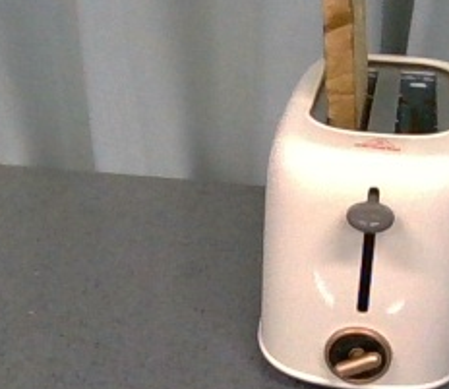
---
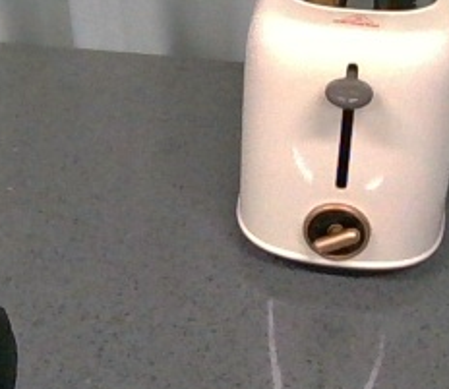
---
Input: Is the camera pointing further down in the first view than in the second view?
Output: No
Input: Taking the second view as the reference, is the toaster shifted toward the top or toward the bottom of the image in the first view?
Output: Toward the bottom
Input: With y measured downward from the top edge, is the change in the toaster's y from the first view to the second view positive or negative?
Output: Negative
